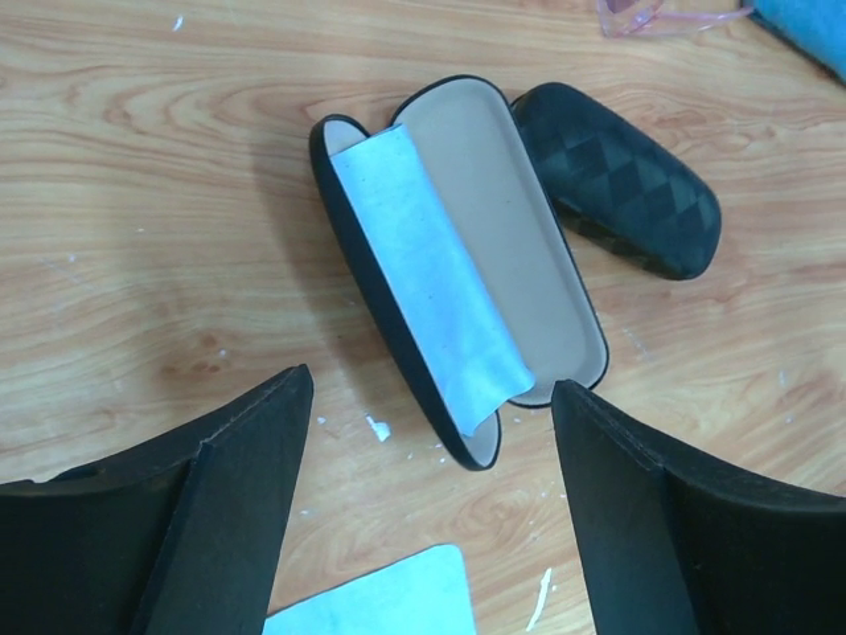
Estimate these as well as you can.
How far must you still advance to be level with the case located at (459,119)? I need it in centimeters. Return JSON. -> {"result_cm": 13.4}
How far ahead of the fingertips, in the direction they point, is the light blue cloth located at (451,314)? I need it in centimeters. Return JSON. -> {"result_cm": 7.8}
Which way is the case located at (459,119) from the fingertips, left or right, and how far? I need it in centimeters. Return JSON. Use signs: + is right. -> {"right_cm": 1.0}
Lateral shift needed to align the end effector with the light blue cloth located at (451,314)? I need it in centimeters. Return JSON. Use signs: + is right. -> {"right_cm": 0.9}
